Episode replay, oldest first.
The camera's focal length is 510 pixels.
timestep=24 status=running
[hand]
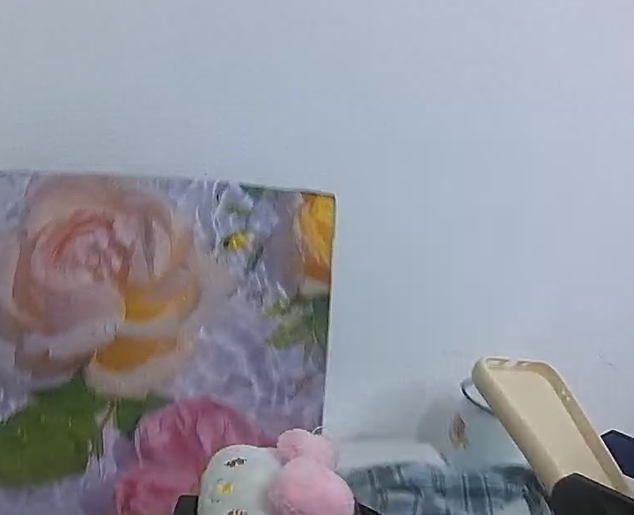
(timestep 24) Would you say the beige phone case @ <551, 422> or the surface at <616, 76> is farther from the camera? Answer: Ranking the beige phone case @ <551, 422> and the surface at <616, 76> by depth, the farther comes out as the surface at <616, 76>.
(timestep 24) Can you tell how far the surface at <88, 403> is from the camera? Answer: Relative to the camera, the surface at <88, 403> sits at a depth of 0.347 meters.
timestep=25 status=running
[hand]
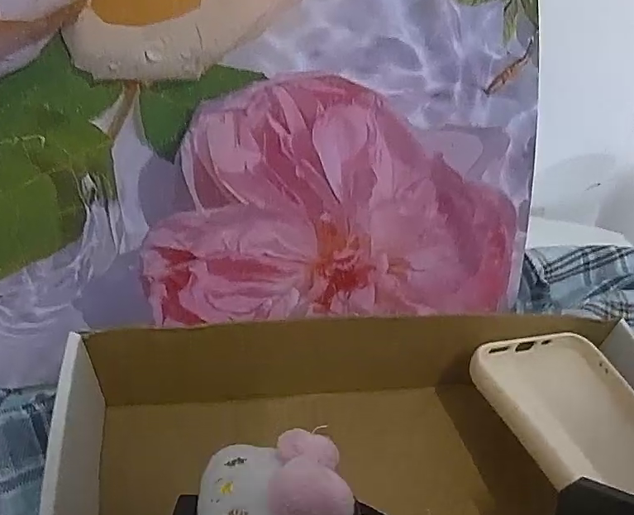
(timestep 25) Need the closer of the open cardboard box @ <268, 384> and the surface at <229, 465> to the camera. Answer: The nearer to the camera, of the open cardboard box @ <268, 384> and the surface at <229, 465>, is the surface at <229, 465>.
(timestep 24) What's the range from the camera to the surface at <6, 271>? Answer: The surface at <6, 271> lies at roughly 0.326 meters from the camera.
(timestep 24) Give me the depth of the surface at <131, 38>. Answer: The surface at <131, 38> sits 0.378 meters from the camera.
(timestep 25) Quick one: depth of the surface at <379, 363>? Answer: The photo places the surface at <379, 363> at a depth of 0.190 meters.
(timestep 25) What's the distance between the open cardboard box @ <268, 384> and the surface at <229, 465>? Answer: As the crow flies, the open cardboard box @ <268, 384> to the surface at <229, 465> is 0.082 meters.
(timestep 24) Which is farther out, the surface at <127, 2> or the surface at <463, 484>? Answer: Of the pair the surface at <127, 2> and the surface at <463, 484>, the one farther out is the surface at <463, 484>.
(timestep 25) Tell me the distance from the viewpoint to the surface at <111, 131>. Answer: The range from the camera to the surface at <111, 131> is 0.176 meters.
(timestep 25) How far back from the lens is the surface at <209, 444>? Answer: Looking through the camera, the surface at <209, 444> is about 0.168 meters away.
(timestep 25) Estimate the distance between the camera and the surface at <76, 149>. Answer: The surface at <76, 149> has a depth from the camera of 0.173 meters.
